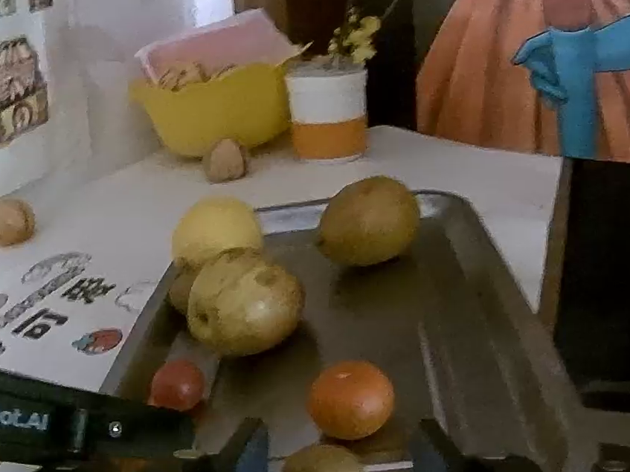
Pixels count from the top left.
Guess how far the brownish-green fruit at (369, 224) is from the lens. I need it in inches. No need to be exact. 12 inches
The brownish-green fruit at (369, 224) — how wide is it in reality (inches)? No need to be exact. 2 inches
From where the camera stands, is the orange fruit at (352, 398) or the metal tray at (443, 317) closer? The orange fruit
